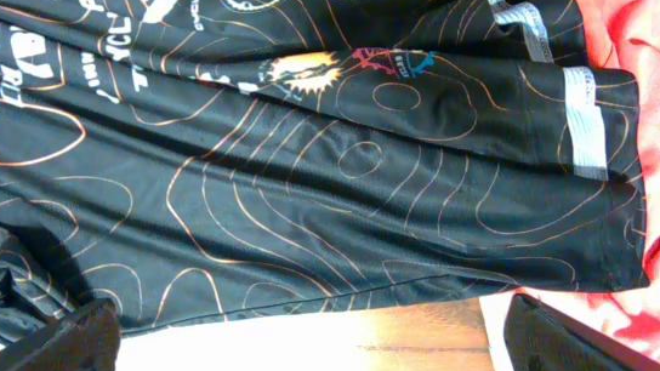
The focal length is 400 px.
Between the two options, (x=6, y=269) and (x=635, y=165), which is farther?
(x=635, y=165)

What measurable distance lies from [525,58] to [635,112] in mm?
70

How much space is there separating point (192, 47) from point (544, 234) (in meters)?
0.246

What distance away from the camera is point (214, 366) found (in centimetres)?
25.1

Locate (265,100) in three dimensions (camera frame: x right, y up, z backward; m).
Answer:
(-0.039, 0.052, -0.236)

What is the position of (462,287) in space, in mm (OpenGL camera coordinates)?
(85, -66, -257)

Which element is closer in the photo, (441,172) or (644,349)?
(441,172)

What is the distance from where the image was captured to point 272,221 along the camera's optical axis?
24.3 cm

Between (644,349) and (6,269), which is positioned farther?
(644,349)

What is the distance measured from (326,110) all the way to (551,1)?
14.7 centimetres

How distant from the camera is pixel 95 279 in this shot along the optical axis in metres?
0.239

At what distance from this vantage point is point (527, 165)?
250 mm

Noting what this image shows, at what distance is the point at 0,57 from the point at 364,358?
0.954ft

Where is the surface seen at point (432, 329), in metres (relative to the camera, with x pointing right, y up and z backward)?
(0.066, -0.093, -0.258)

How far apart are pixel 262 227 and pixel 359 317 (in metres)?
0.085

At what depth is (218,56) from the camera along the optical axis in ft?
0.758

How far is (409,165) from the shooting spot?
24.5 centimetres

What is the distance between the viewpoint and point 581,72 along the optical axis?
239 millimetres

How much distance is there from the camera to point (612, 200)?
25.4 centimetres

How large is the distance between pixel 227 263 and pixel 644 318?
275 millimetres

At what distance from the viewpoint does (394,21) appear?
0.778 feet
